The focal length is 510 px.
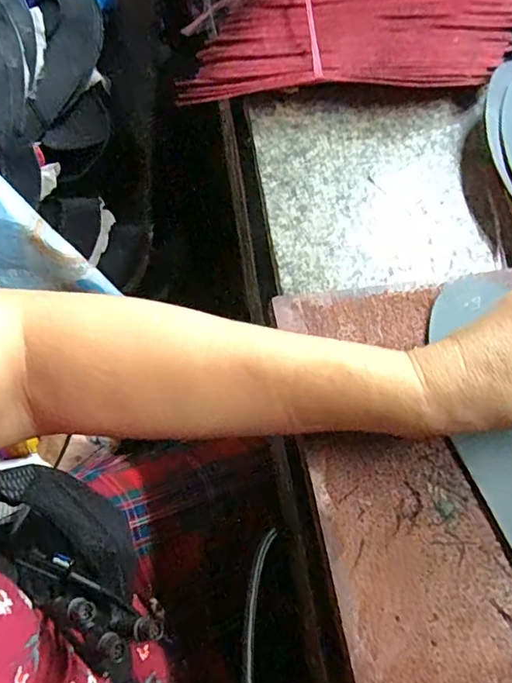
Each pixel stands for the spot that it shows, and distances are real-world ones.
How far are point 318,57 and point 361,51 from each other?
3.8cm

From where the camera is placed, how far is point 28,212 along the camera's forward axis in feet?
1.592

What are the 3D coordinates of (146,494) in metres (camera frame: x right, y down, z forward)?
(-0.109, 0.151, 0.491)

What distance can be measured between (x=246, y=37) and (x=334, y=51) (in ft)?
0.234

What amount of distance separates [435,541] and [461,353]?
4.36 inches

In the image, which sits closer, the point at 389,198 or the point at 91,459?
the point at 389,198

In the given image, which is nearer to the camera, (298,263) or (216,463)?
(298,263)

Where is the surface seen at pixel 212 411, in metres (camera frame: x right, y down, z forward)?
(-0.024, 0.038, 0.269)

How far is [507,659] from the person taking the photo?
260mm

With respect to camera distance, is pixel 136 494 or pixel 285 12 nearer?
pixel 285 12

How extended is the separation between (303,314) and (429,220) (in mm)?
142

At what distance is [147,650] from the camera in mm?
371

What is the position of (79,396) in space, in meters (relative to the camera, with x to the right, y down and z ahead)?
(-0.093, 0.029, 0.262)

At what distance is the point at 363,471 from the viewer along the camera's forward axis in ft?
0.972

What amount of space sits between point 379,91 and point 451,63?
0.058 metres

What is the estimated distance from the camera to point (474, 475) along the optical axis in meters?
0.300

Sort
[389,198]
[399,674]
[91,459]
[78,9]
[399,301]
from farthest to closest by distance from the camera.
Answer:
1. [78,9]
2. [91,459]
3. [389,198]
4. [399,301]
5. [399,674]

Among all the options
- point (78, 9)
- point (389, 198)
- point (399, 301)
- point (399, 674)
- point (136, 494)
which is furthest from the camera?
point (78, 9)

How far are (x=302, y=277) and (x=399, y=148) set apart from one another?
0.500ft

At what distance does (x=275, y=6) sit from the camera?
0.406m

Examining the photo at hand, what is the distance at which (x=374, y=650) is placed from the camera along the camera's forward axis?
25.9 cm

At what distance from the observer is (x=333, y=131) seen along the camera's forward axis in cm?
43.1

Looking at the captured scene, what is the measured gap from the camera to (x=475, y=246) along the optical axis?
15.44 inches
